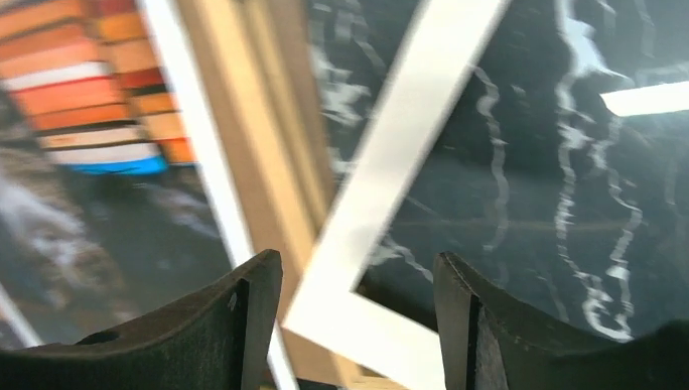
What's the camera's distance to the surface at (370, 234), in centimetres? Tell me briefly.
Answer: I'd say 21.2 cm.
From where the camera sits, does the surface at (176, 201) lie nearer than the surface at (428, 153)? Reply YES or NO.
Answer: NO
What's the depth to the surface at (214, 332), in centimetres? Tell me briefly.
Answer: Somewhere near 8.8 cm.
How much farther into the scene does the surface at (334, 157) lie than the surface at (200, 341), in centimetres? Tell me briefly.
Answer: The gap is 12.8 cm.
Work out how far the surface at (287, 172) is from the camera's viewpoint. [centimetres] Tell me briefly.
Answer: Looks like 20.5 cm.
